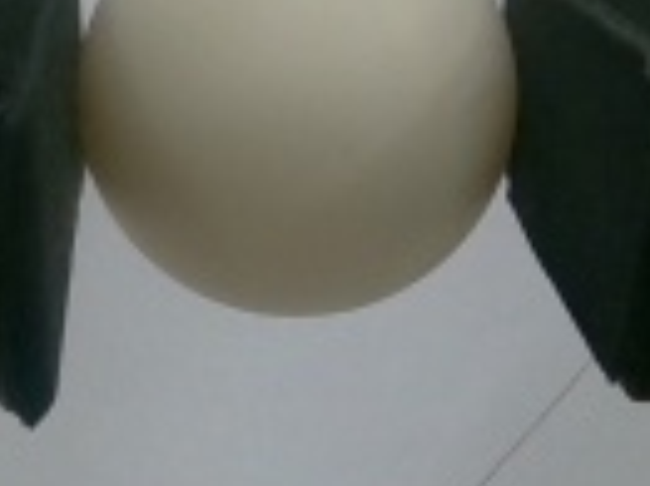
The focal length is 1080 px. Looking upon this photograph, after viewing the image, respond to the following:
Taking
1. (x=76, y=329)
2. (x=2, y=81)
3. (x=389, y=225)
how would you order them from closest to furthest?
(x=2, y=81)
(x=389, y=225)
(x=76, y=329)

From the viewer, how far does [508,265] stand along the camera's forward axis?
0.295 meters

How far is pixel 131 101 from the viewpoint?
0.099 m

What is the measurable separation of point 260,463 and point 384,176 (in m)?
0.164

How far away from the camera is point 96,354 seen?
25.9 cm

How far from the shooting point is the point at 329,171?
97 mm

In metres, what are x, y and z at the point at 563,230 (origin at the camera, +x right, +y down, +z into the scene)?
(0.021, -0.001, 0.102)

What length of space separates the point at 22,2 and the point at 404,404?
0.189 m

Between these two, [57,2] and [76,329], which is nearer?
[57,2]

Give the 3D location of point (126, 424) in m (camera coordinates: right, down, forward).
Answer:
(-0.046, 0.041, 0.251)

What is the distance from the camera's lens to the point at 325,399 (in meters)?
0.264

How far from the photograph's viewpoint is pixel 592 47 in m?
0.094

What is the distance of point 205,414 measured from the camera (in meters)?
0.256

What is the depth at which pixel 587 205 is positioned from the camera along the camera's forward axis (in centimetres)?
9.7

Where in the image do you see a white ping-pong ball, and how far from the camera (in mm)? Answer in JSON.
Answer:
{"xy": [295, 91], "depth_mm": 95}

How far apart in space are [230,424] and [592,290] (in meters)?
0.169

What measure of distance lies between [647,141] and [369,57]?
2.5 centimetres

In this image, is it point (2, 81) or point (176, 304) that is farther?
point (176, 304)
